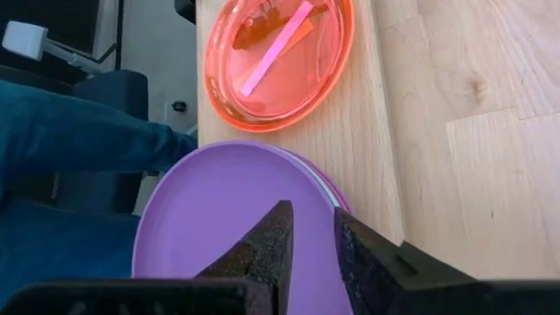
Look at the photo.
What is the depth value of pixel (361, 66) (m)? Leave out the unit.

0.251

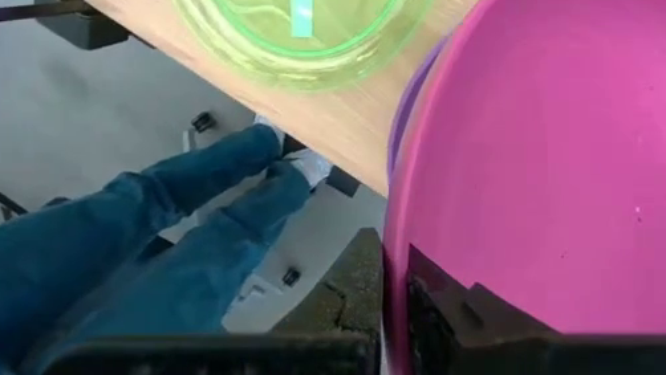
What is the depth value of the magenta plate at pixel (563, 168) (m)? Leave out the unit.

0.144

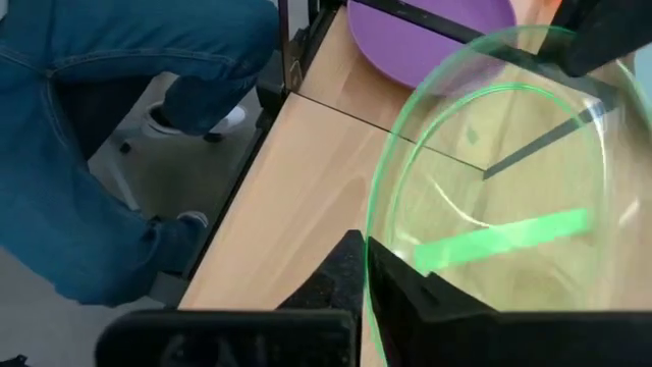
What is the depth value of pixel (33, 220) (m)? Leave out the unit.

0.461

